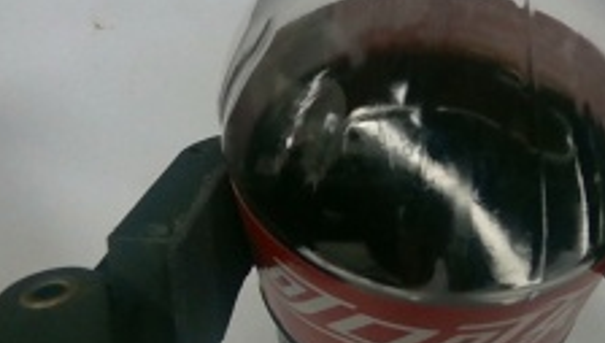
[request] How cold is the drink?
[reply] Can't tell from the photo.
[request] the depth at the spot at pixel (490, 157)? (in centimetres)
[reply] Around 6.6 centimetres.
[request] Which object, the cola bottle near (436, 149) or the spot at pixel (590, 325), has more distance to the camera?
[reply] The spot at pixel (590, 325).
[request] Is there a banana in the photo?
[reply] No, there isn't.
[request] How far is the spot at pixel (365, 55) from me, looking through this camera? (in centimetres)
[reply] Around 6.9 centimetres.
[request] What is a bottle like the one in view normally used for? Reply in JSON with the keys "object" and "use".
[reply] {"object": "bottle", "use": "holding and pouring a drink"}
